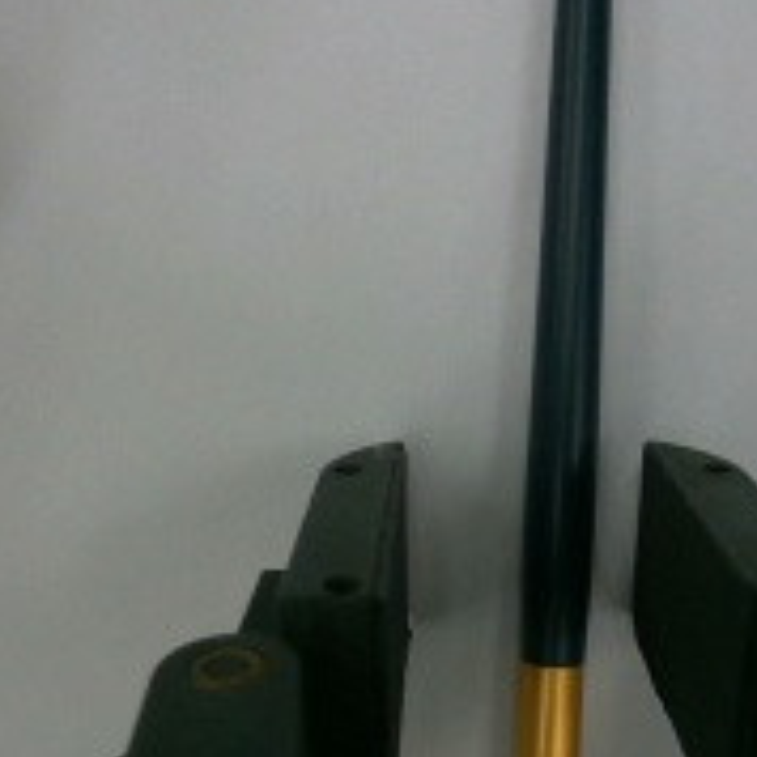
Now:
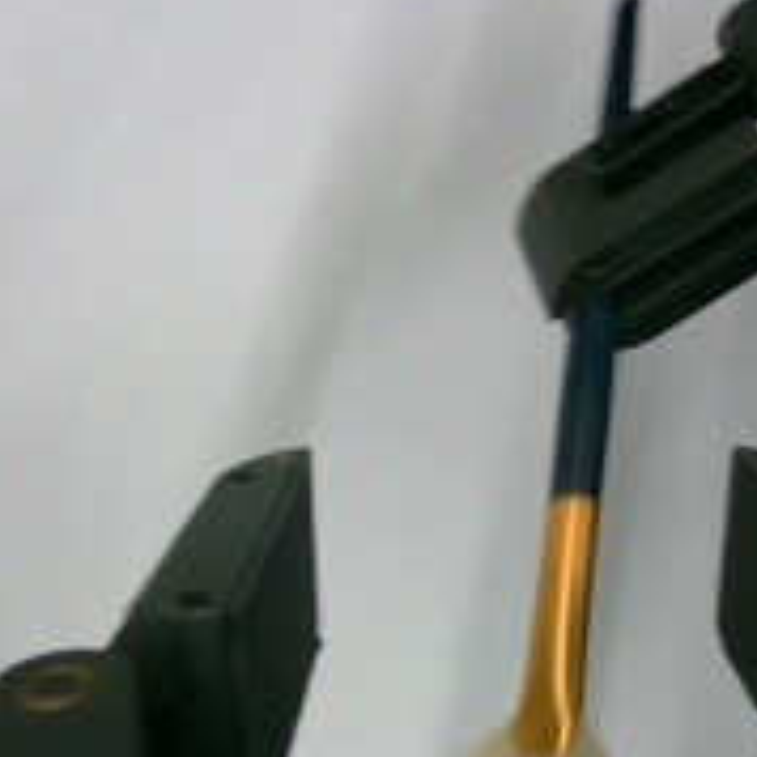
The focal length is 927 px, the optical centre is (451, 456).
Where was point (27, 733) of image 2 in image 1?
on the gripper
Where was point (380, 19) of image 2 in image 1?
out of view
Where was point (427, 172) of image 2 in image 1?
out of view
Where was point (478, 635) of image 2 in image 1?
out of view
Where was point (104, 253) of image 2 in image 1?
out of view
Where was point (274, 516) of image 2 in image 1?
on the gripper
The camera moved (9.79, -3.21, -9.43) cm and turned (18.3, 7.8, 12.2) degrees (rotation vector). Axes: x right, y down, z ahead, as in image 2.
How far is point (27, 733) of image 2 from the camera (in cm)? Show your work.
Same point in image 1: it moves with the camera, so can't triangulate
Estimated depth: about 6.2 cm
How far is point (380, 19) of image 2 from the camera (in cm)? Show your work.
Same point in image 1: out of view, so can't triangulate
Estimated depth: about 25.5 cm
